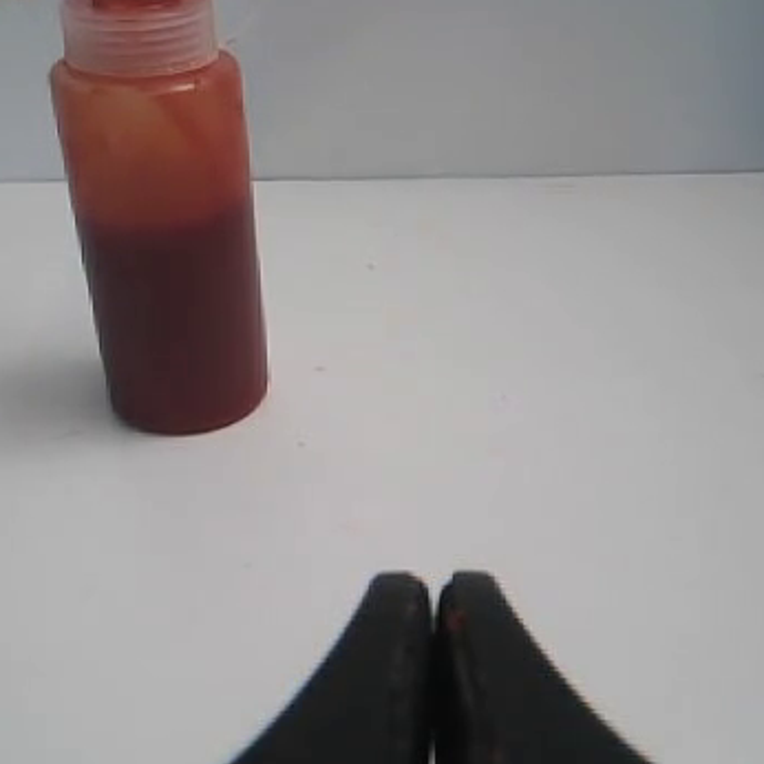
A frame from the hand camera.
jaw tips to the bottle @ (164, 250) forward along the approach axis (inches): 13.3
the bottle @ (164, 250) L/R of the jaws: left
